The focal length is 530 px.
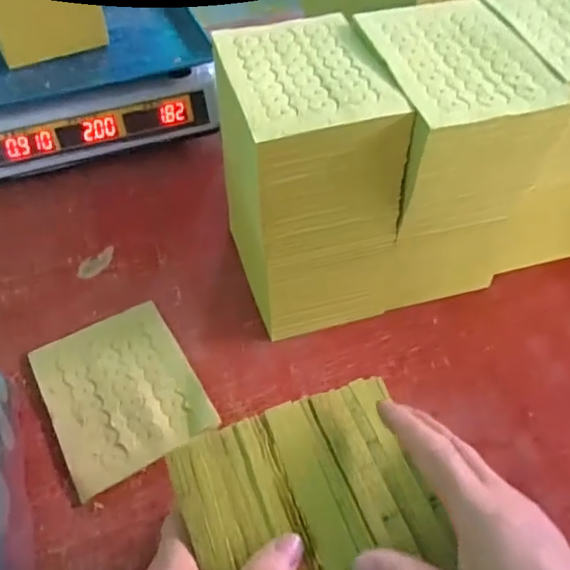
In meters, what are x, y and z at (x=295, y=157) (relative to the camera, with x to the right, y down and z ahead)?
(0.007, -0.091, 0.379)

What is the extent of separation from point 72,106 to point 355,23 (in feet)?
1.12

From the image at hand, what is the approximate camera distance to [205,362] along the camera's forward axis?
49.6 cm

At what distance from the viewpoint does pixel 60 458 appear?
17.29 inches

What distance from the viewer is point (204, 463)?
0.33m

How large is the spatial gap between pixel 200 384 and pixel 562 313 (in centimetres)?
36.3

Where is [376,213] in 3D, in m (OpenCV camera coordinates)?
(0.076, -0.059, 0.442)

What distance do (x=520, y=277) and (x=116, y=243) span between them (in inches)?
17.15

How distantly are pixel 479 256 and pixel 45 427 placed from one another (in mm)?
427

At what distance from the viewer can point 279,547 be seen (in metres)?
0.29

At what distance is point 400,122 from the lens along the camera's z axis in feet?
1.25

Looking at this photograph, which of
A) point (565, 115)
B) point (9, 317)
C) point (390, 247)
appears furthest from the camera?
point (9, 317)

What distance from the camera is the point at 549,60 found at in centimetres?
40.6

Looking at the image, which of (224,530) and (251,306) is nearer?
(224,530)

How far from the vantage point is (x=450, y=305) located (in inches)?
21.22

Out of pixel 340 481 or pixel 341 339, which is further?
pixel 341 339

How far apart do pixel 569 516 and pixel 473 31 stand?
397 mm

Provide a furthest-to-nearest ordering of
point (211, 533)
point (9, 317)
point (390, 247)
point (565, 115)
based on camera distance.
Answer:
point (9, 317), point (390, 247), point (565, 115), point (211, 533)

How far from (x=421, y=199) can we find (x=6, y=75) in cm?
50.0

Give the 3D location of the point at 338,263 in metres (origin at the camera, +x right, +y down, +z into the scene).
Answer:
(0.047, -0.019, 0.469)

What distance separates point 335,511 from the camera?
307 millimetres

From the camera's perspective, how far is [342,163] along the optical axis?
1.304 feet
